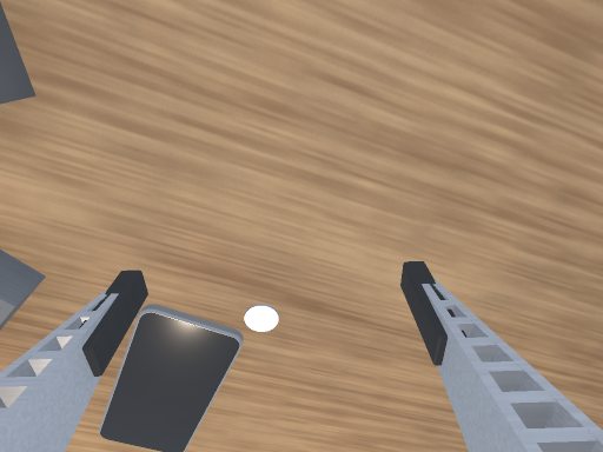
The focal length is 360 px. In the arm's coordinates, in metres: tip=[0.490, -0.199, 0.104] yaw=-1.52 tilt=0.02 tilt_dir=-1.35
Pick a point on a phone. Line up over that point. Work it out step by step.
Phone: at (169, 379)
Where the gripper would land: (279, 178)
Error right in the image ≈ -0.094 m
Error up in the image ≈ -0.155 m
Image right, in the arm's axes = (cos(yaw), sin(yaw)) = (cos(-1.52), sin(-1.52)) = (0.051, -0.999)
Image up, in the arm's axes = (-sin(yaw), cos(yaw)) = (0.999, 0.051)
Move = error right * image right + error up * image up = -0.094 * (0.051, -0.999) + (-0.155) * (0.999, 0.051) = (-0.160, 0.086) m
Goal = tip + move = (0.490, -0.199) + (-0.160, 0.086) = (0.330, -0.113) m
Distance to move = sqrt((-0.160)^2 + 0.086^2) = 0.182 m
Lined up to begin with (within 0.02 m)? 0.182 >= 0.02, so no
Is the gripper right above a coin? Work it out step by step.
Coin: at (262, 318)
Where the gripper would land: (279, 178)
Error right in the image ≈ -0.018 m
Error up in the image ≈ -0.104 m
Image right, in the arm's axes = (cos(yaw), sin(yaw)) = (cos(-1.52), sin(-1.52)) = (0.051, -0.999)
Image up, in the arm's axes = (-sin(yaw), cos(yaw)) = (0.999, 0.051)
Move = error right * image right + error up * image up = -0.018 * (0.051, -0.999) + (-0.104) * (0.999, 0.051) = (-0.105, 0.013) m
Goal = tip + move = (0.490, -0.199) + (-0.105, 0.013) = (0.385, -0.186) m
Distance to move = sqrt((-0.105)^2 + 0.013^2) = 0.106 m
Lined up (within 0.02 m)? 0.106 >= 0.02, so no
